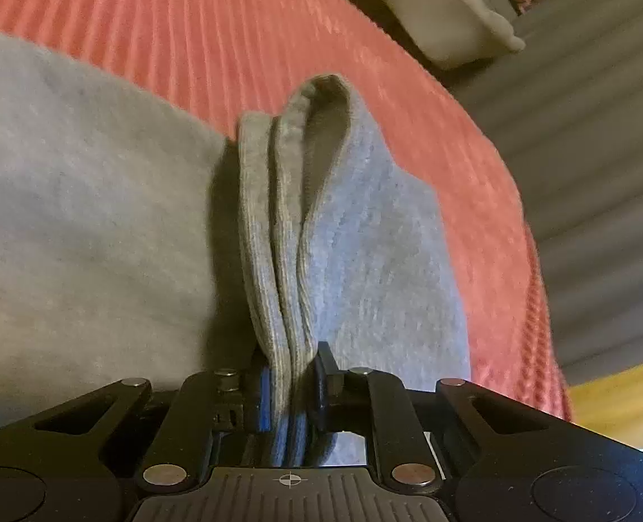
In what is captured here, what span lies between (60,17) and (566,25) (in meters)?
1.732

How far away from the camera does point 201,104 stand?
20.5 cm

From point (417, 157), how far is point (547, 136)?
1.135 metres

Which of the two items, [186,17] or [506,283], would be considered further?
[506,283]

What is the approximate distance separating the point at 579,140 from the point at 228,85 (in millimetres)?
1349

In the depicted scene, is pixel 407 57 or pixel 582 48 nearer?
pixel 407 57

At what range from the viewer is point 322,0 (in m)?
0.405

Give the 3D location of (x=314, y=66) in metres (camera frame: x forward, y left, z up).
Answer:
(0.324, 0.004, 0.160)

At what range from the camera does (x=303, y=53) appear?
0.318m

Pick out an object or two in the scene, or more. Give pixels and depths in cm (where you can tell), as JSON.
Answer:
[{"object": "white cushion", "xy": [450, 19], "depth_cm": 115.7}, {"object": "grey pants", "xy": [4, 193]}]

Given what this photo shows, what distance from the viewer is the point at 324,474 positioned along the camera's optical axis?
0.211 feet

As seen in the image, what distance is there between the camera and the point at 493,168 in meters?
0.647

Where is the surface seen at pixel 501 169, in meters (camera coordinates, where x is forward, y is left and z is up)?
(0.685, -0.317, 0.158)

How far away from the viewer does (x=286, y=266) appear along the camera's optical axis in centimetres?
13.1

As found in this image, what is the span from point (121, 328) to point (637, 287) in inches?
52.15

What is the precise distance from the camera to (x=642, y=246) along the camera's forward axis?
99.5 centimetres

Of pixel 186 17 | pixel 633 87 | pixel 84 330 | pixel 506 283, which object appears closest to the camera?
pixel 84 330

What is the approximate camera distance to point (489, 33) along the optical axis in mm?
1160
